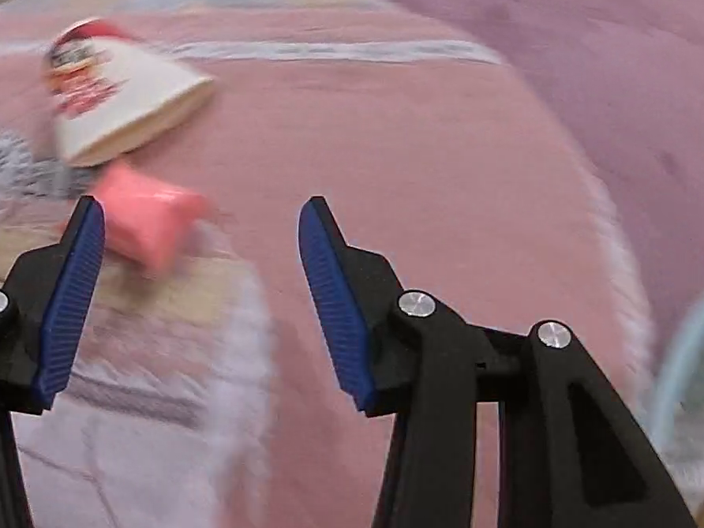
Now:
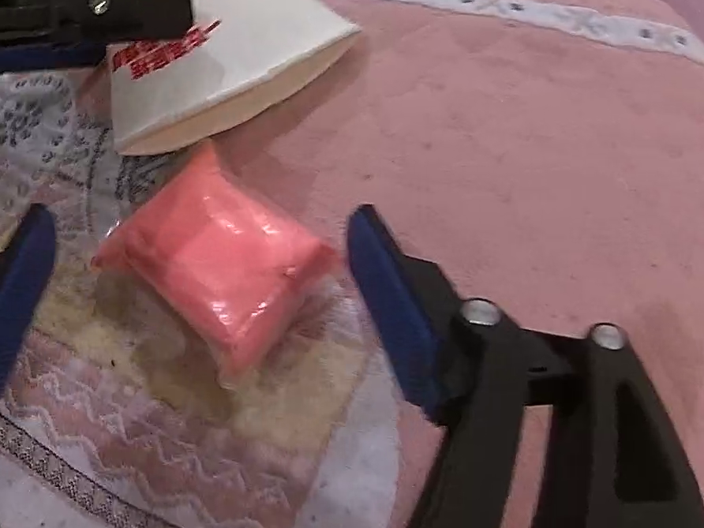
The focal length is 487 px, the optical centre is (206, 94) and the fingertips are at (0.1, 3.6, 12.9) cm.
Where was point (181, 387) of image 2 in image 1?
[122, 299]
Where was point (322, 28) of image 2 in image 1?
[187, 80]
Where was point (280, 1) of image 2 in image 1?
[161, 66]
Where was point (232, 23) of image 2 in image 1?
[128, 80]
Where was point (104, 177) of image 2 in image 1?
[58, 188]
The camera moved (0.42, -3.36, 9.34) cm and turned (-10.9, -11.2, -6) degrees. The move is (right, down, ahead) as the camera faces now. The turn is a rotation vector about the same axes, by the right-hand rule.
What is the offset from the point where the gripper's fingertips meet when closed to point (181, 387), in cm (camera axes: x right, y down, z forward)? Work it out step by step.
In image 1: (122, 299)
Lens distortion: too large to triangulate
Depth by eye ≈ 11.6 cm
Right of the camera ≈ -0.7 cm
Down from the camera ≈ 8.1 cm
Offset = (right, down, depth) - fingertips = (-0.7, 8.1, 11.6) - (0.1, 3.6, 12.9) = (-0.8, 4.5, -1.3) cm
Would the fingertips close on that exact spot? no
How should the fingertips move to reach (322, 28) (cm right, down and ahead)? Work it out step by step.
In image 1: (187, 80)
Lens distortion: small
Corrected for the turn = (187, 80) rotated by (10.9, 11.2, 6) degrees = (290, -12)
Disparity in y = -12 - 28 = -40 px
Pixels from centre = -12 - 94 = -106 px
Depth = (focal length * move down - pixels from centre * move ahead) / disparity = (487 * (-3.36) - (-106) * 9.34) / (-40) = (-1636.32 - (-990.04)) / (-40) = -646.28 / (-40) = 16.2 cm
Right of the camera = (x - centre x) * depth / focal length = (322 - 206) * 16.2 / 487 = 3.9 cm
Down from the camera = (y - centre y) * depth / focal length = (28 - 94) * 16.2 / 487 = -2.2 cm
Offset = (right, down, depth) - fingertips = (3.9, -2.2, 16.2) - (0.1, 3.6, 12.9) = (3.8, -5.8, 3.3) cm
Would the fingertips close on that exact spot? no
